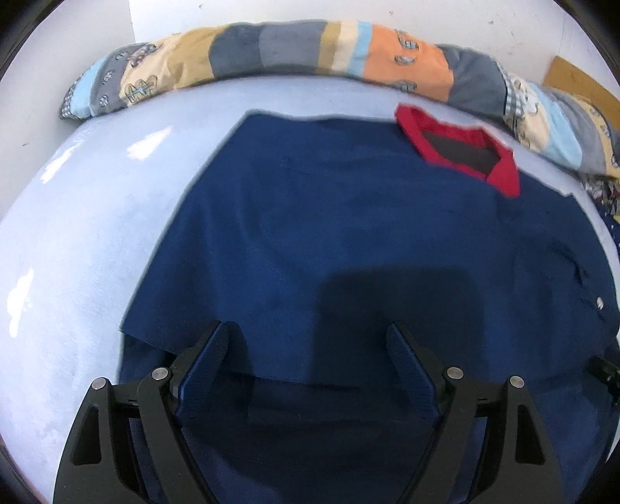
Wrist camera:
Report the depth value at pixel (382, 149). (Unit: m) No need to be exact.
Around 0.22 m.
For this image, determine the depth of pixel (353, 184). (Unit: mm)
It's about 185 mm away.
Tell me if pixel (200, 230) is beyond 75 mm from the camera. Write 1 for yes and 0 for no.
1
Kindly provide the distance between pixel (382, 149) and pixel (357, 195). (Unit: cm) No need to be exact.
8 cm or so.
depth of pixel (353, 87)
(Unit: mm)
Around 356 mm.
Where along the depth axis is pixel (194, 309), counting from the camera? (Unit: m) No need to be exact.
Its depth is about 0.12 m.
